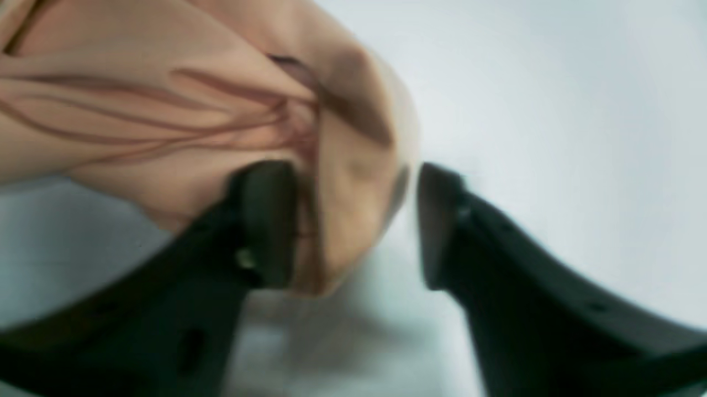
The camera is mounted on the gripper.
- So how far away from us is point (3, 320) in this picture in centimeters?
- 13.0cm
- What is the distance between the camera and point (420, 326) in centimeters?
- 14.7cm
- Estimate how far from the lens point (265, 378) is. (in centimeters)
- 14.5cm
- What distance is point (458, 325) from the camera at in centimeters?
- 14.8cm
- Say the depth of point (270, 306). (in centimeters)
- 14.2cm
